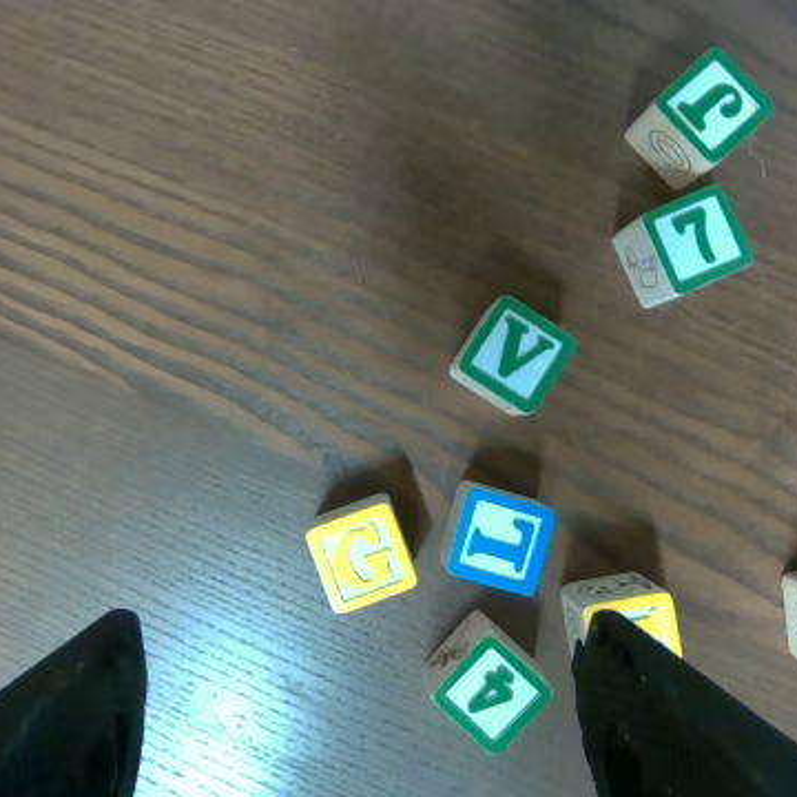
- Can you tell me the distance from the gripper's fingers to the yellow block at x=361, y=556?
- Roughly 14.5 cm
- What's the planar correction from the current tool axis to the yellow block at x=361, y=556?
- Right by 0.3 cm, then down by 8.0 cm
